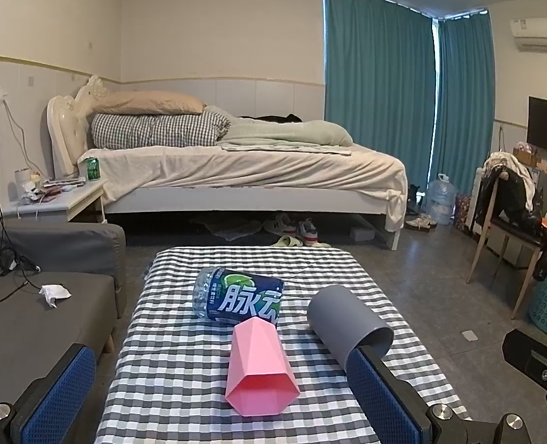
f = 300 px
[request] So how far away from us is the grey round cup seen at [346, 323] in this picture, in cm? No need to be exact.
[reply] It's about 32 centimeters away.
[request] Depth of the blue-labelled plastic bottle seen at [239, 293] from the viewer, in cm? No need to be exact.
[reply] Roughly 36 centimeters.
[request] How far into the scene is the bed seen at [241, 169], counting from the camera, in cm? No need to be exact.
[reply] Approximately 164 centimeters.
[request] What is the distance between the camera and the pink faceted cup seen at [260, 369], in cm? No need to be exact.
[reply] Approximately 24 centimeters.
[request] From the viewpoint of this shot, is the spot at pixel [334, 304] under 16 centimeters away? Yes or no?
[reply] no
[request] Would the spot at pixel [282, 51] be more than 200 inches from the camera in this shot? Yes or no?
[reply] no
